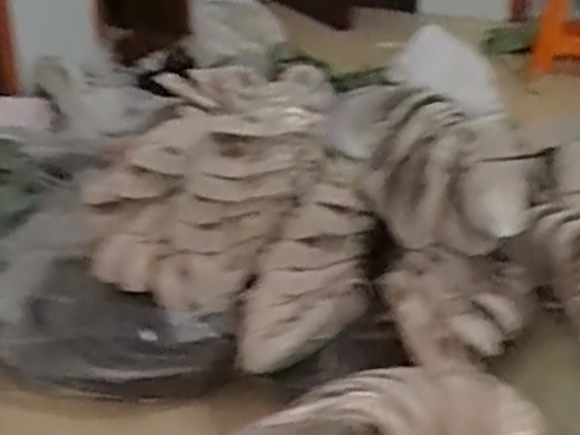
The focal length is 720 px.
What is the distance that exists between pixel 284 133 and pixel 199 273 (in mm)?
265

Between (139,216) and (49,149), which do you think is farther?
(49,149)

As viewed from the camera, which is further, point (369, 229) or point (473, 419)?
point (369, 229)

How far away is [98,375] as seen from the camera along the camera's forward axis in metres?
1.19

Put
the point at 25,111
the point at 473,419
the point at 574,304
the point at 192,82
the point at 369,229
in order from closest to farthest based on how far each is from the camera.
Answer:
1. the point at 473,419
2. the point at 574,304
3. the point at 369,229
4. the point at 192,82
5. the point at 25,111

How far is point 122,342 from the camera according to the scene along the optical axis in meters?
1.18

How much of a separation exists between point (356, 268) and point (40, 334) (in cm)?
52.5

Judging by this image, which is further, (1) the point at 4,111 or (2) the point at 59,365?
(1) the point at 4,111

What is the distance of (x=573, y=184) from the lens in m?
1.23

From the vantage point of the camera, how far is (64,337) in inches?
46.67

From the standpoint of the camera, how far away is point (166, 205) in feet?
3.92

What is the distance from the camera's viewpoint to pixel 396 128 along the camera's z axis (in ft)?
4.28

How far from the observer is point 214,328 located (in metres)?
1.19

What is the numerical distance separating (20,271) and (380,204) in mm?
654

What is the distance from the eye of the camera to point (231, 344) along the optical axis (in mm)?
1177

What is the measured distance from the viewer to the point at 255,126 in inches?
46.45

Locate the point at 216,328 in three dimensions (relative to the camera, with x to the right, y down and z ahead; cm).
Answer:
(-11.9, 18.1, 118.7)

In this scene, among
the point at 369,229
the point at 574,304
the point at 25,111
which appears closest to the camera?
the point at 574,304

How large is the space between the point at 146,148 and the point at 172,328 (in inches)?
12.05

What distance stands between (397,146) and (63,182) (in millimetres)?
671

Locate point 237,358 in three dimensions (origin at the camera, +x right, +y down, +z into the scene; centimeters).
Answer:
(-8.3, 22.4, 115.7)

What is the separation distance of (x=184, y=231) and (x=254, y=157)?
16.4 cm

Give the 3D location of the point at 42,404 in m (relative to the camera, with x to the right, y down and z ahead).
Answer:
(-0.394, 0.299, 1.173)
